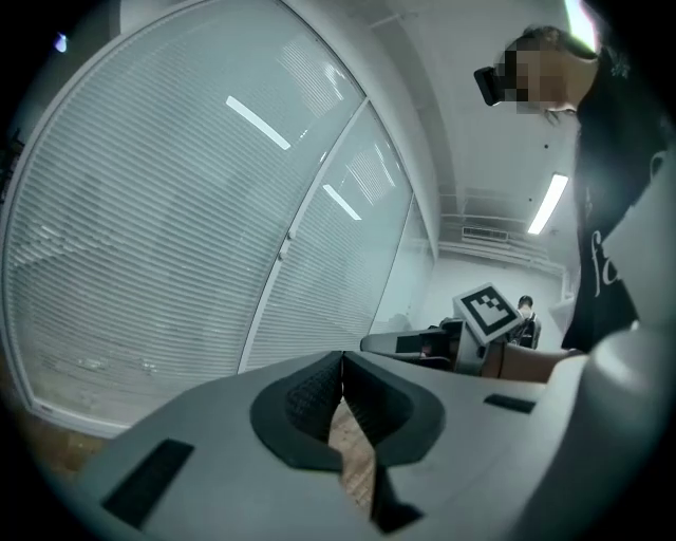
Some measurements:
closer to camera (the point at (x=312, y=255) vs the point at (x=419, y=260))	The point at (x=312, y=255).
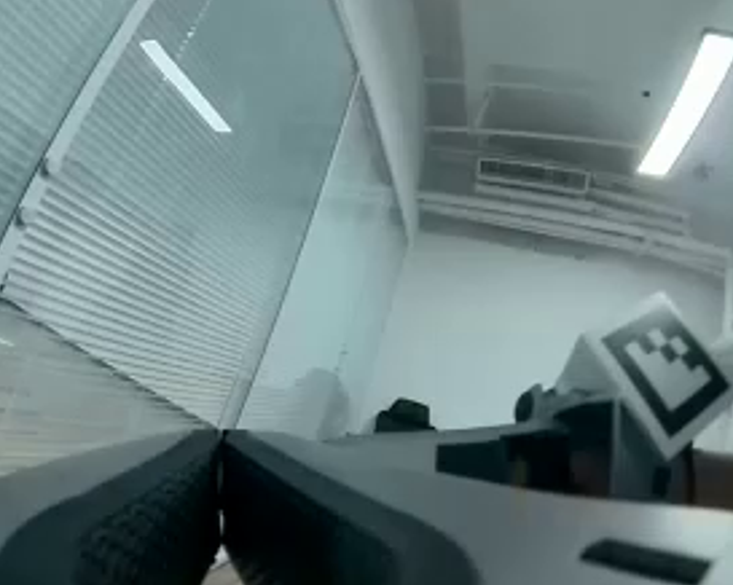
closer to camera (the point at (x=406, y=226) vs the point at (x=315, y=352))	The point at (x=315, y=352).
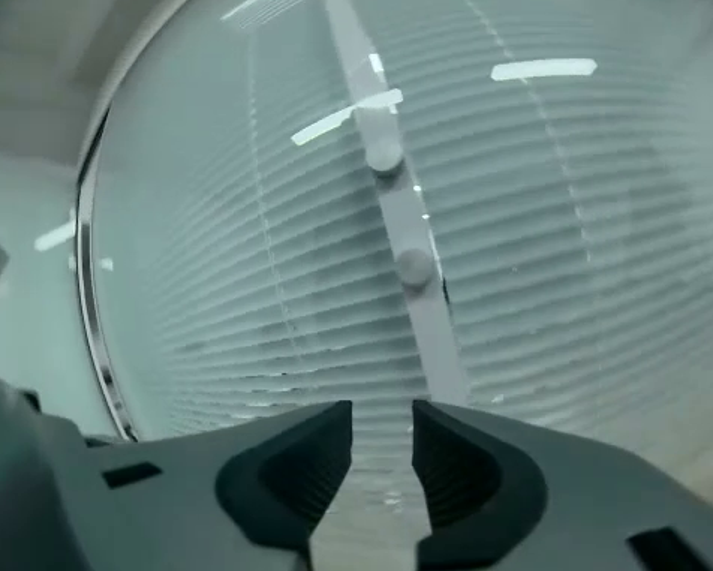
closer to camera (the point at (x=457, y=170) vs the point at (x=387, y=478))	The point at (x=457, y=170).
